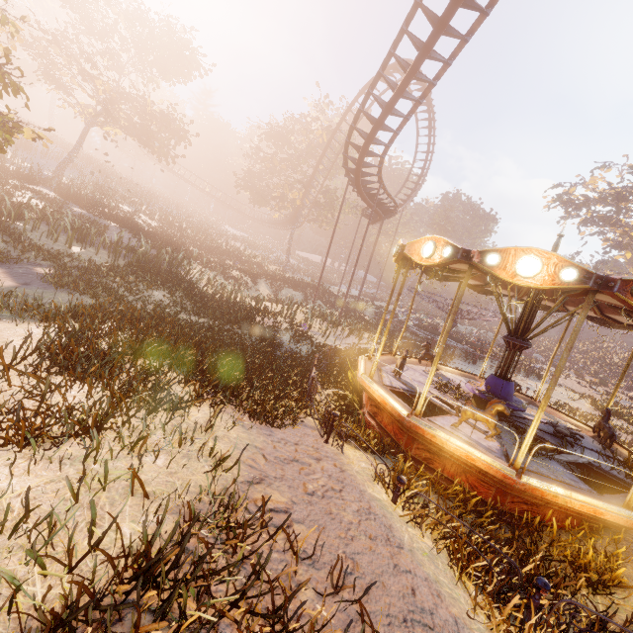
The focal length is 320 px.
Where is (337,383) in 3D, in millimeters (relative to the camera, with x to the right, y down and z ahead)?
(804, 2525, 11969)

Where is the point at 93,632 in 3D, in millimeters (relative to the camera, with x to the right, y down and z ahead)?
(-1448, 2051, 2055)

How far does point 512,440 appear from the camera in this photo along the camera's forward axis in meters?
7.34

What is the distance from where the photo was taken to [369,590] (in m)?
3.21

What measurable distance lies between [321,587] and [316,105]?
45960 millimetres

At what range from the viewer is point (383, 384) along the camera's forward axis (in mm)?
8719

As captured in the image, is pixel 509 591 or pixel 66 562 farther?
pixel 509 591

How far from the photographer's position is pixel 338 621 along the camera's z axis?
9.21ft

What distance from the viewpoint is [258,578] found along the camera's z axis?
8.66ft

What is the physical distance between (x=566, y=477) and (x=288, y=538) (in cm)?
612

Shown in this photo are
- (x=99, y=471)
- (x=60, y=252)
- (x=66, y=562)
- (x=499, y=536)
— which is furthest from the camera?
(x=60, y=252)

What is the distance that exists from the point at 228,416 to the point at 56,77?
31.9 m

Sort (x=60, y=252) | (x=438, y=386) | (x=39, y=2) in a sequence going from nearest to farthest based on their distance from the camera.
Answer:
(x=438, y=386) < (x=60, y=252) < (x=39, y=2)

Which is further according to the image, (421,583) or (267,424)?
(267,424)

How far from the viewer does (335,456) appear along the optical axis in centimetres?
611

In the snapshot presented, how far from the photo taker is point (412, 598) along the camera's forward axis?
3.30m

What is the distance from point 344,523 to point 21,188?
83.5 ft

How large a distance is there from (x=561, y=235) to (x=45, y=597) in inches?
432

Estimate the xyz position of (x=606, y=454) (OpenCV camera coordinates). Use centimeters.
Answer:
(751, 357, 819)

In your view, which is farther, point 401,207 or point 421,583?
point 401,207

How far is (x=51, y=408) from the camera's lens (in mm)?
3969

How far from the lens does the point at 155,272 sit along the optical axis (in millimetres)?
14164

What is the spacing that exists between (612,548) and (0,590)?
817cm
